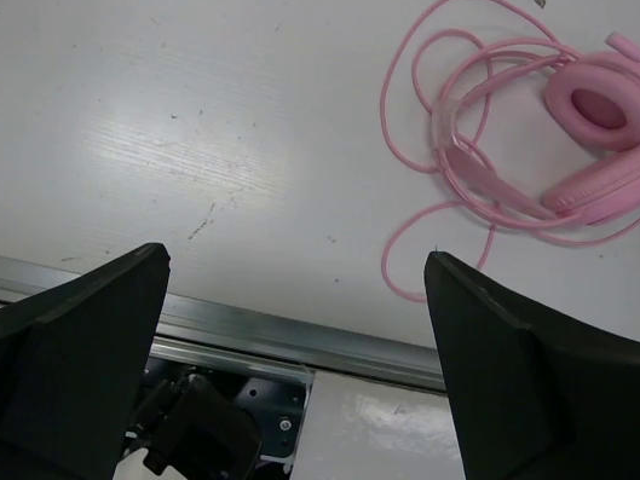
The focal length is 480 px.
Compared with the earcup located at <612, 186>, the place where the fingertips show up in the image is lower.
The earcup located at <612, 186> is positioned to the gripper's right.
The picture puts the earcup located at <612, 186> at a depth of 40 cm.
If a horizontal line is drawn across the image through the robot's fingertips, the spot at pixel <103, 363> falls below it.
